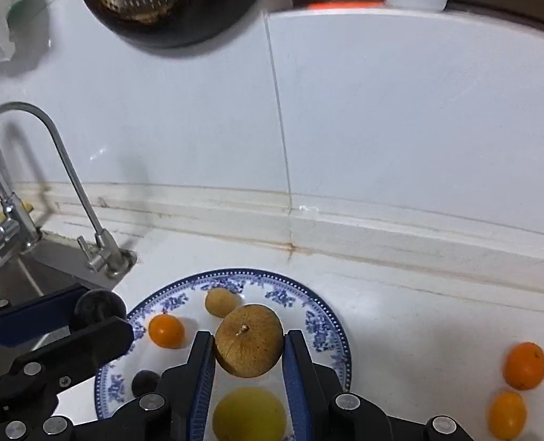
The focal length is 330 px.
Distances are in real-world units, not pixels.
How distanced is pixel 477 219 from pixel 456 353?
129mm

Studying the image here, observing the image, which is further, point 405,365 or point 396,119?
point 396,119

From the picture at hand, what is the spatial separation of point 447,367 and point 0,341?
0.998ft

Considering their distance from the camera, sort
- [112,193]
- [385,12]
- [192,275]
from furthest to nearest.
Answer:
[112,193] > [192,275] > [385,12]

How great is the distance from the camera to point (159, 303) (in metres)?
0.306

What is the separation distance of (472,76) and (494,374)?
0.243m

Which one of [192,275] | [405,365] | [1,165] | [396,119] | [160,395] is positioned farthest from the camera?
[1,165]

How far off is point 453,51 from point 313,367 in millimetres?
249

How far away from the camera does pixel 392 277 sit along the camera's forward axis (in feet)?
1.037

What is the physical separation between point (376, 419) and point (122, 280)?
0.359 m

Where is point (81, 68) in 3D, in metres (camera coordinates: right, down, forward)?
(-0.241, -0.207, 0.339)

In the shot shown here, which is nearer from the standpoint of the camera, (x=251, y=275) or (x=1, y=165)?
(x=251, y=275)

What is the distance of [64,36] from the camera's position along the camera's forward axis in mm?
314

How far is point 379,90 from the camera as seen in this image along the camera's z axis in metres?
0.250

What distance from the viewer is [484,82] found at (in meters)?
0.206

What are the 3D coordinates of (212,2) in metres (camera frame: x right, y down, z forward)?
(-0.045, -0.182, 0.223)

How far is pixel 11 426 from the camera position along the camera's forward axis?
0.182 feet

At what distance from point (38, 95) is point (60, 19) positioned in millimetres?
150

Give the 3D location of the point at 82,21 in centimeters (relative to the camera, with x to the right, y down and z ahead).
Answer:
(-22.2, -25.1, 29.5)

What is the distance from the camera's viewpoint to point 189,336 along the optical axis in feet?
0.911

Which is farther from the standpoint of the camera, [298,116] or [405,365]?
[298,116]

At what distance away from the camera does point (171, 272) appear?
36.2 cm

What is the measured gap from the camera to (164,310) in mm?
300
